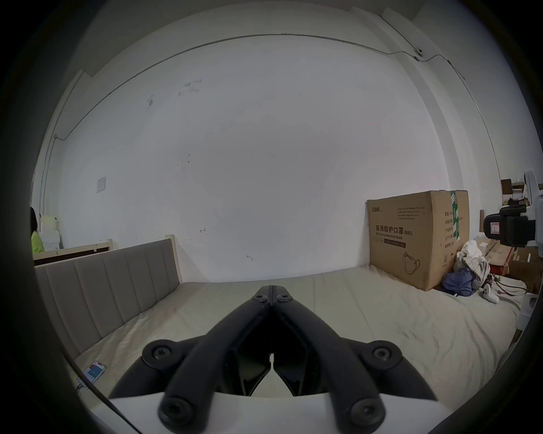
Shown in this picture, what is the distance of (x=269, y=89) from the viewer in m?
1.10

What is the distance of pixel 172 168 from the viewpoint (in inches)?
43.54

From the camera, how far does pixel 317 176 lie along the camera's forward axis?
110.5 centimetres

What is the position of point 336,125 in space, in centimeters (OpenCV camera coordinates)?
(52.9, -74.7, 109.8)

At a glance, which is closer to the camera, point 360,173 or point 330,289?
point 330,289

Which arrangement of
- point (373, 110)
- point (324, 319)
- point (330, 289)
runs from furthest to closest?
point (373, 110), point (330, 289), point (324, 319)

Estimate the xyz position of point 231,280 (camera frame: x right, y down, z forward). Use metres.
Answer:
(-0.298, 0.465, 1.111)

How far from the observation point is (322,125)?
1.10 meters

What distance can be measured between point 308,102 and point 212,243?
1377mm

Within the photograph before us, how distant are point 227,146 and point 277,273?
1011mm

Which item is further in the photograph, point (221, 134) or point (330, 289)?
point (221, 134)

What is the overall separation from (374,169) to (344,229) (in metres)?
0.57

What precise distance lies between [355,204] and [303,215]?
41.8 centimetres

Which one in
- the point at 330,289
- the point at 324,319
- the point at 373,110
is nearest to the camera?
the point at 324,319

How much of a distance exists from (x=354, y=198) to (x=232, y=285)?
3.576 ft

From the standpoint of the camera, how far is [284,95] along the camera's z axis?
1098mm

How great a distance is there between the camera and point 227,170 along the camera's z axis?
1107 mm

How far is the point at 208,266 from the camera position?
1111mm

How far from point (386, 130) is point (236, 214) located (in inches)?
60.48

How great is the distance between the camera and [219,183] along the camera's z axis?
110.9 cm

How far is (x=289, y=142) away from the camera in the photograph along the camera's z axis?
43.42 inches

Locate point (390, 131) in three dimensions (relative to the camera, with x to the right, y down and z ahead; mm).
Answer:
(1112, -807, 1092)
